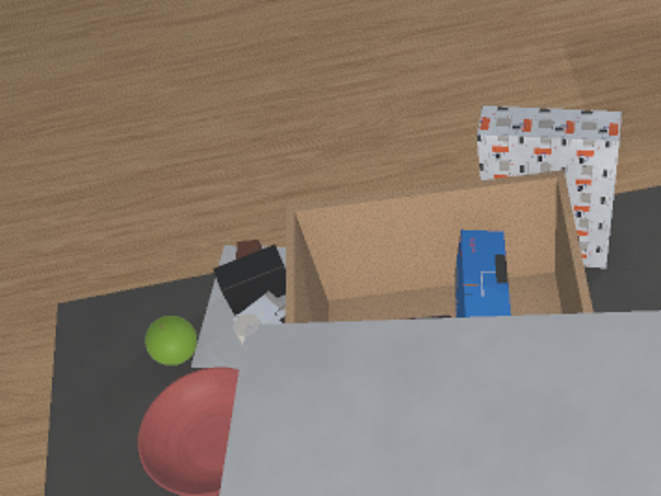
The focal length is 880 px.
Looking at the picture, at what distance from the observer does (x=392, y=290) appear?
137.4cm

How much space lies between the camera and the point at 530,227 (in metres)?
1.254

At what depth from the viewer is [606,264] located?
1320 mm

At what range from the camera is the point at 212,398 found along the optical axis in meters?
1.316

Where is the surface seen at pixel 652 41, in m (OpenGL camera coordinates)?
(0.952, 0.611, -2.600)

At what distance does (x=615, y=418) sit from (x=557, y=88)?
2112 mm

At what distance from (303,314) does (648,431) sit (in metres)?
0.660

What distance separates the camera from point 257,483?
610 millimetres

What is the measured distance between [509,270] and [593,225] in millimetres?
149

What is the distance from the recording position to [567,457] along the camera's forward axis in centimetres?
57.2

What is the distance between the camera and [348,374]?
25.53 inches

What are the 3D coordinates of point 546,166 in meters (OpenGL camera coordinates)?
(0.291, 0.111, -1.183)

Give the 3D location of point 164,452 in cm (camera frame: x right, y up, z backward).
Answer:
(-23.7, -29.2, -127.3)

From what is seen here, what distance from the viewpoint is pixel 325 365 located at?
65.7cm

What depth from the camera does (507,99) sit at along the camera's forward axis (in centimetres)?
257.1
